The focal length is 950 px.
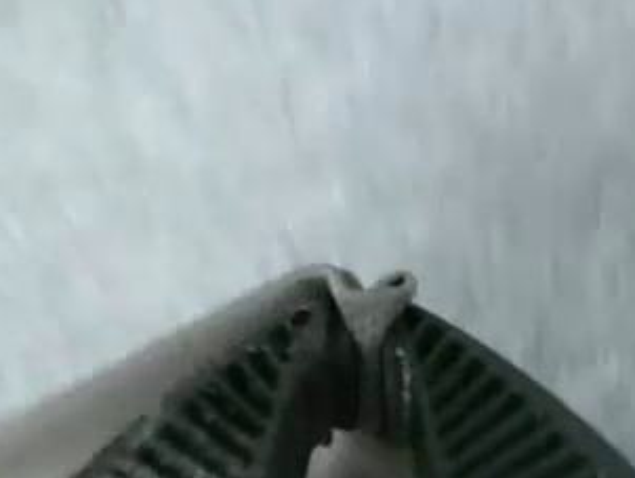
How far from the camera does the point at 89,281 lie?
13.51 inches

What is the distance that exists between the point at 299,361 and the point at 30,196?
0.863 ft

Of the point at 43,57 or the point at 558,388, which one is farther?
the point at 43,57

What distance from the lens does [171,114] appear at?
0.34m

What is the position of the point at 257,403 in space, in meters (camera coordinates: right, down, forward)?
(-0.007, 0.019, 0.113)

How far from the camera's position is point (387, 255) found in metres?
0.30

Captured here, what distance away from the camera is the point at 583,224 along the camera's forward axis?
27.9 cm

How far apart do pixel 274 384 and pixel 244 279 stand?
0.20 m

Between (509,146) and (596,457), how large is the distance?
20.3 centimetres

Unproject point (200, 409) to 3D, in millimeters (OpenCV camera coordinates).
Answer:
(-13, 19, 109)

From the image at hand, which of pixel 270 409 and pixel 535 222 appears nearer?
pixel 270 409

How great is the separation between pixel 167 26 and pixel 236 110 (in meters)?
0.04

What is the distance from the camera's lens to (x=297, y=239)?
1.033 feet

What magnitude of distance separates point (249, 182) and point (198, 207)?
20mm

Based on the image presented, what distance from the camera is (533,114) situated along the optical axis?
11.41 inches

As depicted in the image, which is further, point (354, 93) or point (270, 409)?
point (354, 93)

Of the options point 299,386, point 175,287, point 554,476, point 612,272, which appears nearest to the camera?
point 554,476

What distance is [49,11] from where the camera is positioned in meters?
0.37

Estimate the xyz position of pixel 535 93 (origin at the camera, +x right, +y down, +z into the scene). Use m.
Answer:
(0.068, -0.045, 0.291)

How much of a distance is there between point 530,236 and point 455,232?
0.02 meters

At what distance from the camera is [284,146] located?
0.32 metres

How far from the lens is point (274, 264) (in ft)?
1.04

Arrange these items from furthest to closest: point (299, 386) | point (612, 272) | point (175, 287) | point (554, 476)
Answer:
point (175, 287), point (612, 272), point (299, 386), point (554, 476)
